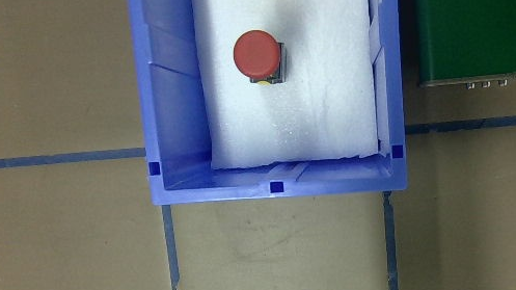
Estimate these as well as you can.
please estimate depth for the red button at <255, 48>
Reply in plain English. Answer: 15.7 inches, roughly.
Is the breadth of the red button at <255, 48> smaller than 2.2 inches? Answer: Yes.
